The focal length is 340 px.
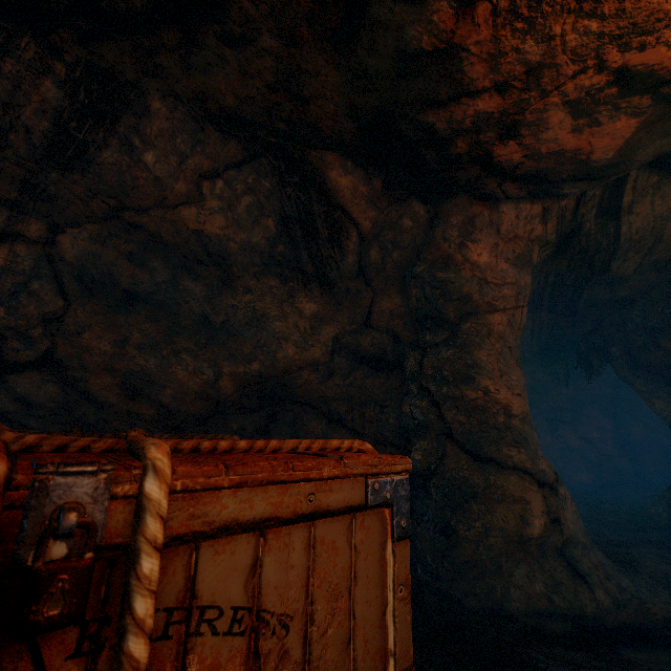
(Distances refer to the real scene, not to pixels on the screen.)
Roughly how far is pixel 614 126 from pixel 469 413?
3441mm

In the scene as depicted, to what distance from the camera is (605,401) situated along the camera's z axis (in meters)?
13.2

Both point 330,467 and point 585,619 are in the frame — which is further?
point 585,619

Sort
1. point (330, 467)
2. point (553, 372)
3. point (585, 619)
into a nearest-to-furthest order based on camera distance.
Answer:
point (330, 467) → point (585, 619) → point (553, 372)

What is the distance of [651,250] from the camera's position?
518cm

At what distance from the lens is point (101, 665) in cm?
60

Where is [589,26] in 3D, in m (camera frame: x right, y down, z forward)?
(1.89, -2.30, 2.50)

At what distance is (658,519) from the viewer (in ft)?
23.4

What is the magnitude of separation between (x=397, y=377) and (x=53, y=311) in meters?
4.53

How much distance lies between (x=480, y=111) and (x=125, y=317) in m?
4.50

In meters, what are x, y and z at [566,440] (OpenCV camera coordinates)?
(8.81, 4.01, 12.78)

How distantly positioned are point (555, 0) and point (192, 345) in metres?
4.63

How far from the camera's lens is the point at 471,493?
4168mm

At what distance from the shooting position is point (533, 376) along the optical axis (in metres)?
13.2

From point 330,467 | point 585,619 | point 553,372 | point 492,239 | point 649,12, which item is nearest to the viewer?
point 330,467

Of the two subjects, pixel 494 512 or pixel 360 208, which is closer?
pixel 494 512

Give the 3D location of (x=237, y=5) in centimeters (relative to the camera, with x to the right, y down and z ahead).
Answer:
(-82, -274, 279)

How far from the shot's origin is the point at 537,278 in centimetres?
701

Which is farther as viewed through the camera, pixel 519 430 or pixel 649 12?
pixel 519 430

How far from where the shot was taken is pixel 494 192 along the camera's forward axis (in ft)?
14.2

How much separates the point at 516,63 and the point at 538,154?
3.95 ft

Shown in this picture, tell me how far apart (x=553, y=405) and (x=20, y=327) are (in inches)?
615

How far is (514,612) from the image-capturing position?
347 cm
